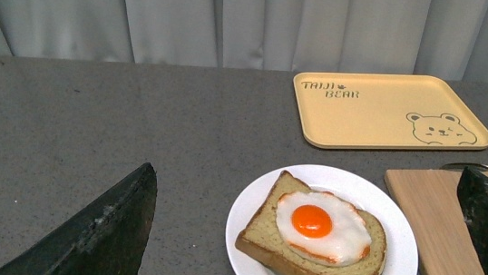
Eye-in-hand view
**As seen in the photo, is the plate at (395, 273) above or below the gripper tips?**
below

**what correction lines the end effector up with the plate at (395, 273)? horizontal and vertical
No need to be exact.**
right 0.11 m and down 0.24 m

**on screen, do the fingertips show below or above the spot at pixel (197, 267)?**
above

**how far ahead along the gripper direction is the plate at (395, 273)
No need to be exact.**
0.15 m

